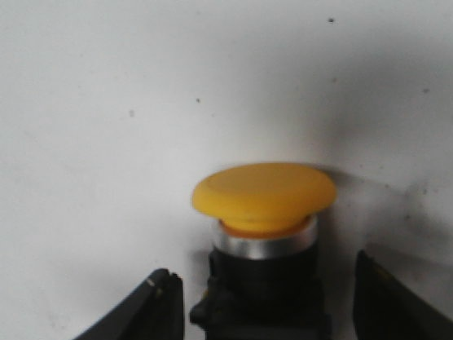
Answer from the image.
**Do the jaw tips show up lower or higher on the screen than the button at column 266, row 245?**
lower

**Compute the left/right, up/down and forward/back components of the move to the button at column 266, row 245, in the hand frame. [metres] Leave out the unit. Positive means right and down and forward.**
[-0.001, -0.022, -0.009]

